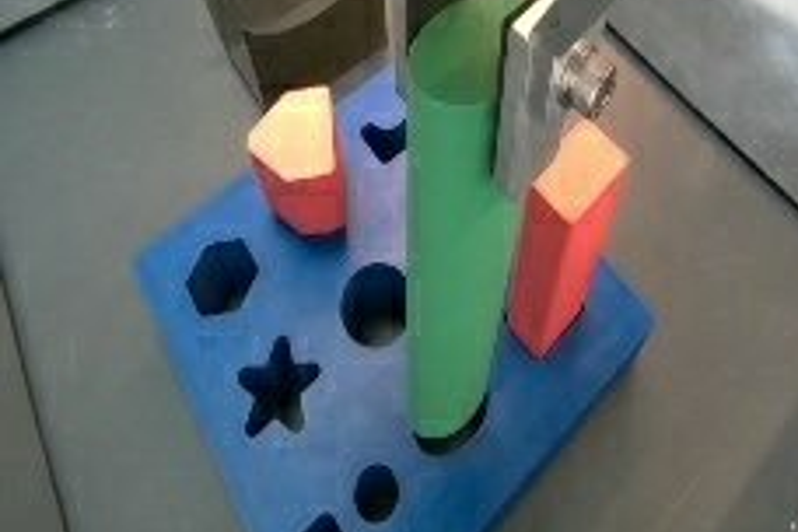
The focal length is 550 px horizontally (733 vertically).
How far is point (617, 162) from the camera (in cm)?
24.1
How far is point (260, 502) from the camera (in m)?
0.279
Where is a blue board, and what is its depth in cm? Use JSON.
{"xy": [351, 526], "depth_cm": 27.4}
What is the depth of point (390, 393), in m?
0.304
